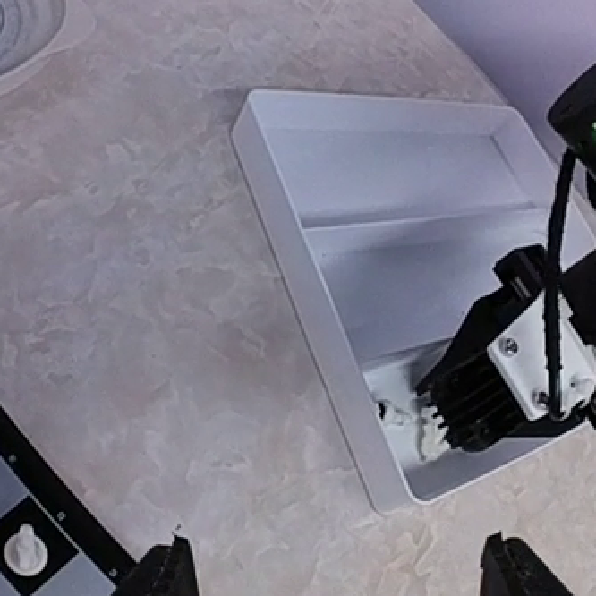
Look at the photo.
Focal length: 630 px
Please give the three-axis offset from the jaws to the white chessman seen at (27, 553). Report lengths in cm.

Should be 12.1 cm left, 11.2 cm down and 7.9 cm forward.

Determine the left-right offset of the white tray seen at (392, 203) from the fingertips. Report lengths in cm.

From here, 4.5 cm right.

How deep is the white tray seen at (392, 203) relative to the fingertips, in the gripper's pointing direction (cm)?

The white tray seen at (392, 203) is 35.4 cm ahead.

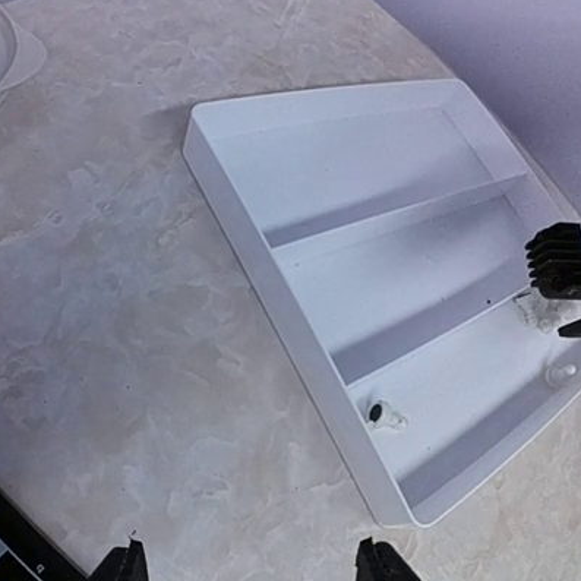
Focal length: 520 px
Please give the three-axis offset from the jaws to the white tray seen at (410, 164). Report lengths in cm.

Should be 12.9 cm right, 2.5 cm up and 32.6 cm forward.

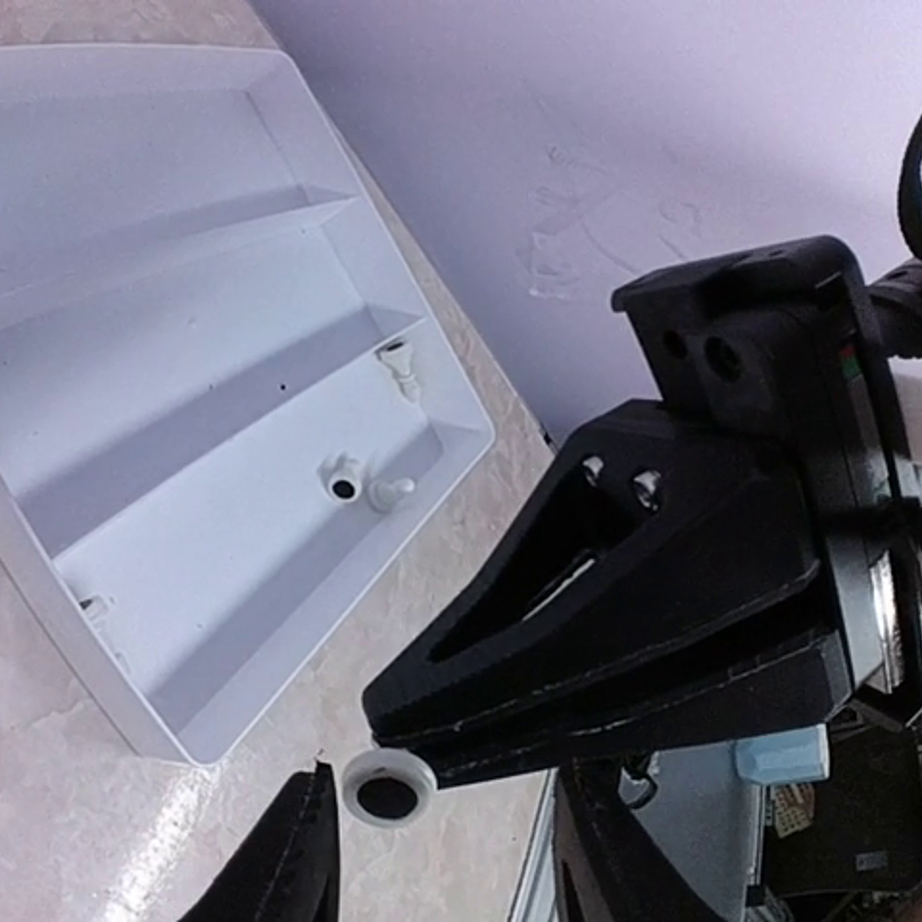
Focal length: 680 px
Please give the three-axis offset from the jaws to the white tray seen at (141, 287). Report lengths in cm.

Should be 12.6 cm left, 3.8 cm up and 20.9 cm forward.

